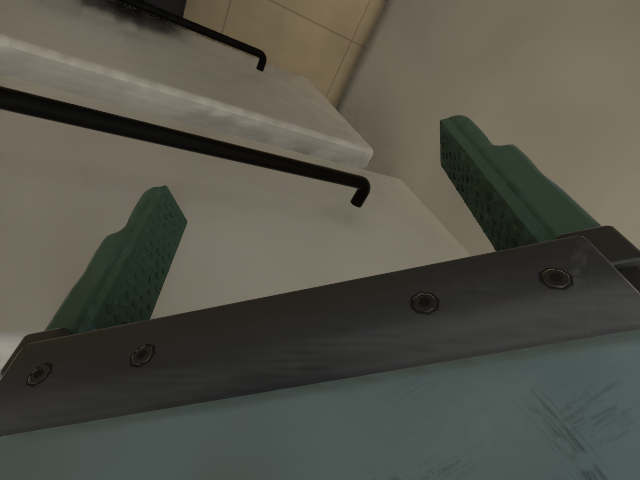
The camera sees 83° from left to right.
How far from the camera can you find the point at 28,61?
460mm

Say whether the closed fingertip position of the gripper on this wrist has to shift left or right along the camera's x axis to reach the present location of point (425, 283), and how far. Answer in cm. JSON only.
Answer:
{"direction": "right", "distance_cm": 2.5}

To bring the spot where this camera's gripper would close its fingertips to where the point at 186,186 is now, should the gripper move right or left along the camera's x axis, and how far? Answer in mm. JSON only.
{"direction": "left", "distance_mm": 127}

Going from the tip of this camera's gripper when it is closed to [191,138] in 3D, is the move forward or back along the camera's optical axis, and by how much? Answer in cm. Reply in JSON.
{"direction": "forward", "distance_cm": 17.0}

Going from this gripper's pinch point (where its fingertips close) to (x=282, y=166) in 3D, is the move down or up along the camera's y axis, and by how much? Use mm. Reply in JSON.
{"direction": "up", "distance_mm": 48}

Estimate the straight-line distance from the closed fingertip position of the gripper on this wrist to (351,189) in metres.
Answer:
0.40

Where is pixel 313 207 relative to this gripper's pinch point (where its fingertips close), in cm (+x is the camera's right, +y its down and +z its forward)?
(-0.1, -1.3, 29.8)

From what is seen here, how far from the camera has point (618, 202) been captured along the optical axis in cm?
54.4

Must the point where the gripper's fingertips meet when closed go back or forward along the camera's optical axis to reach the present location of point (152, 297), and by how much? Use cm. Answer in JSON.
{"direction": "back", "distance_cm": 2.6}

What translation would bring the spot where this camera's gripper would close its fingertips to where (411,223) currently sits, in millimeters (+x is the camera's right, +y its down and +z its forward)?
(144, 2, 396)

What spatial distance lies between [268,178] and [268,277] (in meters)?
0.18

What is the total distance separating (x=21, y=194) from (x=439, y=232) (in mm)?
505

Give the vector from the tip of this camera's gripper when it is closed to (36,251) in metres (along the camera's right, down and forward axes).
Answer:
(-0.176, 0.034, 0.085)

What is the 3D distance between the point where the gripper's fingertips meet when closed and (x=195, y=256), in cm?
17.7

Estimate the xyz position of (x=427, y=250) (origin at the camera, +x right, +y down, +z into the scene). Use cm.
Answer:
(14.7, 1.4, 49.7)

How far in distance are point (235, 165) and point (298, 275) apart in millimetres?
185

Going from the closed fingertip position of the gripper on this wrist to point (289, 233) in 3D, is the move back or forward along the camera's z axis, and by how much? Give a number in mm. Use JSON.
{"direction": "forward", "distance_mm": 230}

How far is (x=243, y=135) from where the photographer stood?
633 mm

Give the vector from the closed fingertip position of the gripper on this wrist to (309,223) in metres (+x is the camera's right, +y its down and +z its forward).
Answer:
(-0.005, 0.008, 0.264)

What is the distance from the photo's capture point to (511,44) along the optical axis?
0.71 m
